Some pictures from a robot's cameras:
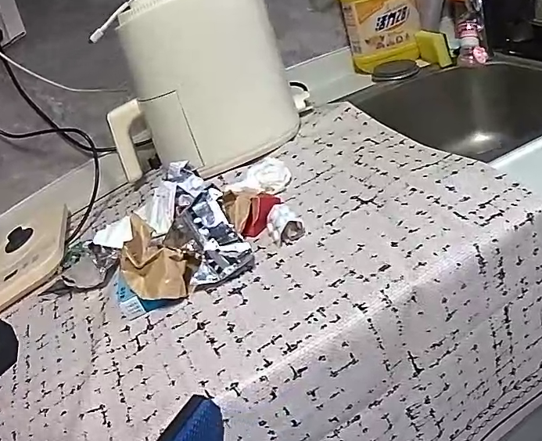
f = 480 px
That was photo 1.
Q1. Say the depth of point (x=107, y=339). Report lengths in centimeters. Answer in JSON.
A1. {"result_cm": 43.7}

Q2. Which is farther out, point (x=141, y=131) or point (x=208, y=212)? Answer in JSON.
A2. {"result": "point (x=141, y=131)"}

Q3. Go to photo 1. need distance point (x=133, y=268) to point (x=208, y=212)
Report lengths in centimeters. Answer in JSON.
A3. {"result_cm": 8.9}

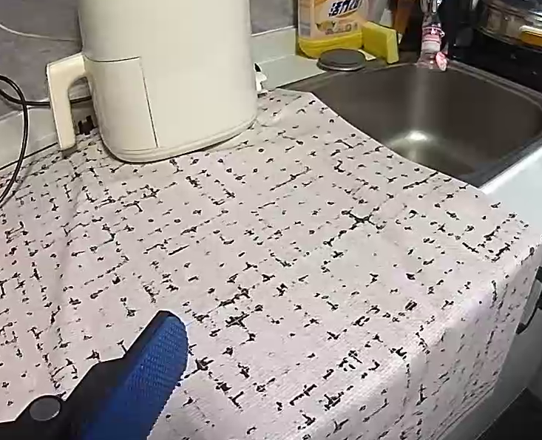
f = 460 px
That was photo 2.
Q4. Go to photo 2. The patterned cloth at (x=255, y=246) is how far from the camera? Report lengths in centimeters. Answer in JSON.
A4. {"result_cm": 41.3}

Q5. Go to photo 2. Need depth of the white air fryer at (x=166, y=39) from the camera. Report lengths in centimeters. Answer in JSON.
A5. {"result_cm": 44.6}

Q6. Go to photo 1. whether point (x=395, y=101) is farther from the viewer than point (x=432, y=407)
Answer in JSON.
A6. {"result": true}

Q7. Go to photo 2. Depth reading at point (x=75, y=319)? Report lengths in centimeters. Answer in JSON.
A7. {"result_cm": 35.6}

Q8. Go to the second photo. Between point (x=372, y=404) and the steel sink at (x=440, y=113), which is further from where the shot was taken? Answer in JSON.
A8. {"result": "steel sink at (x=440, y=113)"}

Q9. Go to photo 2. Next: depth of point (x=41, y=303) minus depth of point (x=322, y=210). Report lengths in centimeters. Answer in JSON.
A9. {"result_cm": -6.7}

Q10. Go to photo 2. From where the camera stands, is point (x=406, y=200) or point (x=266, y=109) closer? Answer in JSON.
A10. {"result": "point (x=406, y=200)"}

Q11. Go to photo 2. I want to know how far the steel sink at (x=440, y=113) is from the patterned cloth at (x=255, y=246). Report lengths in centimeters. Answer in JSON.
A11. {"result_cm": 51.8}

